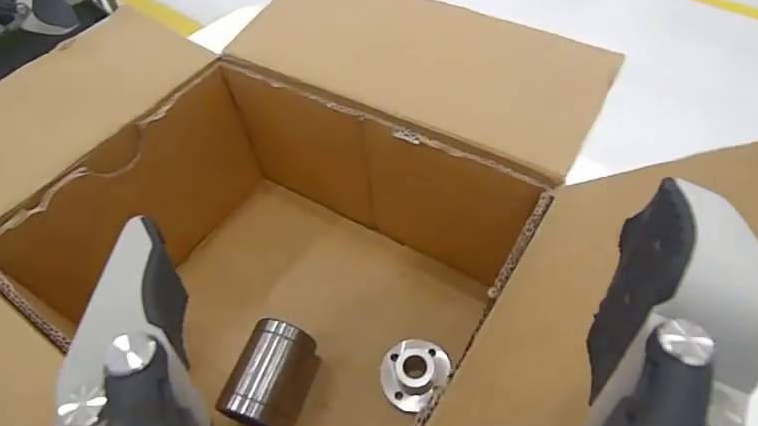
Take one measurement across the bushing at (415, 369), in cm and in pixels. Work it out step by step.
True size: about 5.7 cm
Opposite edges: (391, 404), (434, 343)
Size in the image = sqrt((434 - 391)^2 + (404 - 343)^2) = 75 px
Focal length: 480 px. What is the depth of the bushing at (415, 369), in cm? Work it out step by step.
Distance = focal length * true size / size in the image = 480 * 5.7 / 75 = 36.5 cm
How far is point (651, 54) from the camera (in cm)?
183.4
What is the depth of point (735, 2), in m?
2.09
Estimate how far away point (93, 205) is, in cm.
36.5
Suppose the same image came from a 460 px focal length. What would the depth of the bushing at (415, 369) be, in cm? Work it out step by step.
Distance = focal length * true size / size in the image = 460 * 5.7 / 75 = 35.0 cm
